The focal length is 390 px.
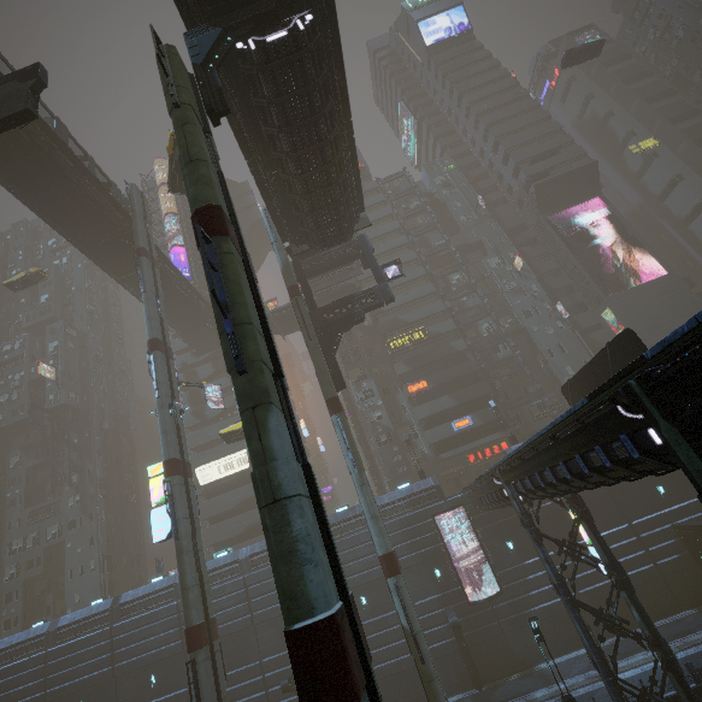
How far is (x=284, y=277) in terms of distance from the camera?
27.9 metres

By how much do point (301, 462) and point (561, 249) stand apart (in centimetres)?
5677

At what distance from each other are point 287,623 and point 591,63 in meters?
103

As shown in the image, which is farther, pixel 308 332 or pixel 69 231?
pixel 69 231

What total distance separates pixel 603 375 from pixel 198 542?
2358 centimetres

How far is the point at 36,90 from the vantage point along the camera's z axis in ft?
53.3

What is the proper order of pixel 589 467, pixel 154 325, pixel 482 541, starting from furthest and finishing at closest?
pixel 482 541 → pixel 154 325 → pixel 589 467

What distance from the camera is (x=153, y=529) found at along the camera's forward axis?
22.2m

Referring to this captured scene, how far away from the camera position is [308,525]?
20.5 ft

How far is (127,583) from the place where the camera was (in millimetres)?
51232

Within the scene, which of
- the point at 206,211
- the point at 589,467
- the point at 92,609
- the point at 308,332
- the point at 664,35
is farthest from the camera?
the point at 664,35

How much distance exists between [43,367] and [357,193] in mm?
58706

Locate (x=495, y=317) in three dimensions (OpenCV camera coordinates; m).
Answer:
(18.17, -4.20, 49.46)

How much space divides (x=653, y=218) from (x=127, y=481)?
101 metres

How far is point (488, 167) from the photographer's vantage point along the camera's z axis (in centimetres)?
6398

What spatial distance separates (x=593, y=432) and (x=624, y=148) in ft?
281

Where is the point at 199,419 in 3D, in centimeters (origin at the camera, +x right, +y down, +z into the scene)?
(-2029, 920, 5050)

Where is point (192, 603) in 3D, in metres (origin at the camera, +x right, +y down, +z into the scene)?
(-8.39, 13.33, 19.70)

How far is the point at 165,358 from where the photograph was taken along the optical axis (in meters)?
27.3

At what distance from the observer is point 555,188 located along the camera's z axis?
180 ft

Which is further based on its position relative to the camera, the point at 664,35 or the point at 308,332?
the point at 664,35

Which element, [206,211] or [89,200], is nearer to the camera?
[206,211]

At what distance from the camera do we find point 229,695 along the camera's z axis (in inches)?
1108
